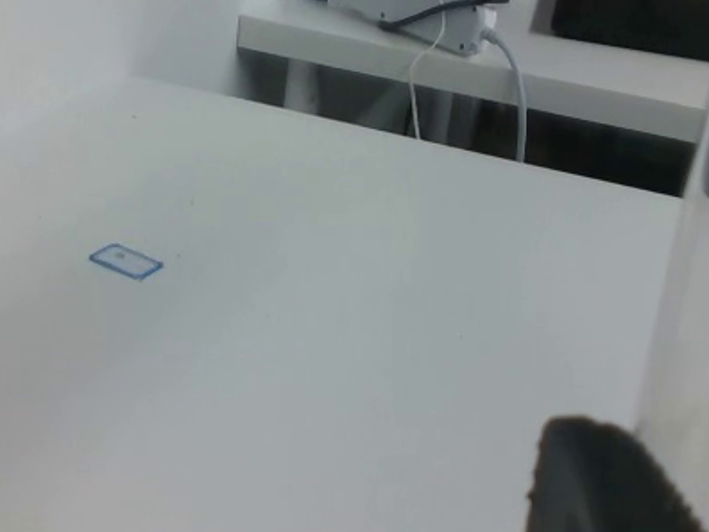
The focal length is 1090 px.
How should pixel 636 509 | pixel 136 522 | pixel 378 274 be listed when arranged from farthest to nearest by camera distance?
pixel 378 274 → pixel 136 522 → pixel 636 509

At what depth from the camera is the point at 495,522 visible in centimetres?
41.7

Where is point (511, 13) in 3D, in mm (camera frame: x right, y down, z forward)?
(163, -265, 1148)

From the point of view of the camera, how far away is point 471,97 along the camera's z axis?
3.226ft

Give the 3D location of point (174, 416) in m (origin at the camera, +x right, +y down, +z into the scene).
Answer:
(-0.075, 0.063, 0.455)

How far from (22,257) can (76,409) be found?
0.144 m

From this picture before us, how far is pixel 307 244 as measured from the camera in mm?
615

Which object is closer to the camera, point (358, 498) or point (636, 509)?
point (636, 509)

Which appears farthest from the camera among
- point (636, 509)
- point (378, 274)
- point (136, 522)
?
point (378, 274)

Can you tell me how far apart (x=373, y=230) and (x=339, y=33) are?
0.396 meters

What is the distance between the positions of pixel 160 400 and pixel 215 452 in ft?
0.138

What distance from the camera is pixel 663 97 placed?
3.043 feet

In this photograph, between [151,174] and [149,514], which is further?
[151,174]

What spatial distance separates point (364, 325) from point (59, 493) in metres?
0.186

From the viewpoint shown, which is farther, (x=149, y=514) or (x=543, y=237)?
(x=543, y=237)

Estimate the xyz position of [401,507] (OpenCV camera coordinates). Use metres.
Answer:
(0.018, 0.092, 0.420)

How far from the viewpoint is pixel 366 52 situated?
0.975 metres

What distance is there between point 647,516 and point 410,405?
0.391 meters

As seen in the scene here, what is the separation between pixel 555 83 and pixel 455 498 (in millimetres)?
590

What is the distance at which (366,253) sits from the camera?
0.611 metres

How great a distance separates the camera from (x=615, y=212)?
700mm

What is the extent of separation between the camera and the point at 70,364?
0.481 meters

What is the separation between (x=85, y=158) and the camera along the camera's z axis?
2.276ft
